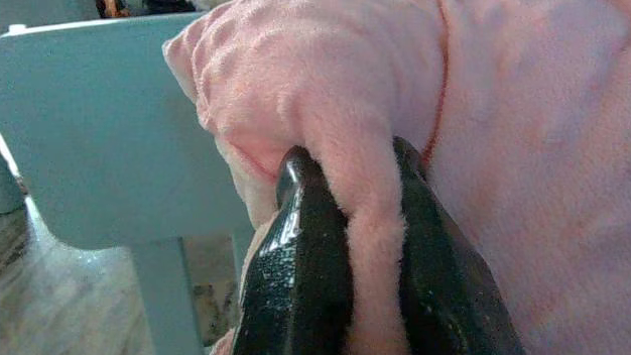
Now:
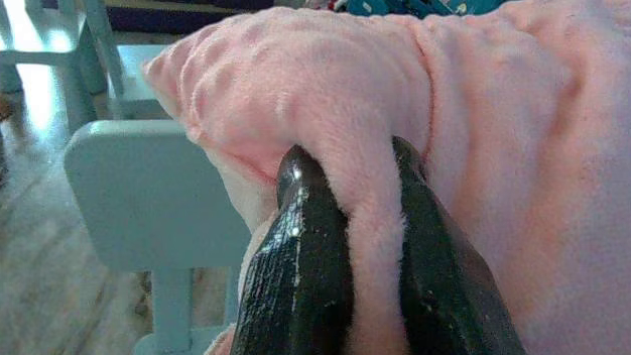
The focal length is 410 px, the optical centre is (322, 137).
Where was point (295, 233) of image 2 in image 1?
on the gripper
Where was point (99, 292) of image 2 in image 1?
[123, 349]
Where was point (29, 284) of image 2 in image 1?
[46, 351]
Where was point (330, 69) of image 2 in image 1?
moved
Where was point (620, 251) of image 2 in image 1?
out of view
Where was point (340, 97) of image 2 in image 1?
moved
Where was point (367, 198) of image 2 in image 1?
moved
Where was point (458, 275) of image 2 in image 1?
on the gripper
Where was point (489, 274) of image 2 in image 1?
on the gripper
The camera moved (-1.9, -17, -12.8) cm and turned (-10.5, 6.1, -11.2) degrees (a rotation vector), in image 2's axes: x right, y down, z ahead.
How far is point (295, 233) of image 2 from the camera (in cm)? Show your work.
Same point in image 1: it moves with the camera, so can't triangulate
Depth ≈ 6.1 cm
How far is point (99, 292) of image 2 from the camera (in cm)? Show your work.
Same point in image 1: (123, 349)
Lens distortion: small
Without the rotation = (123, 349) rotated by (10.5, -6.1, 11.2) degrees = (51, 226)
Parallax in y = 226 - 292 = -66 px
Pixels from centre = 226 - 137 = 89 px
Depth = (focal length * move down - pixels from centre * move ahead) / parallax = (410 * (-17) - 89 * (-12.8)) / (-66) = (-6970 - (-1139.2)) / (-66) = -5830.8 / (-66) = 88.3 cm
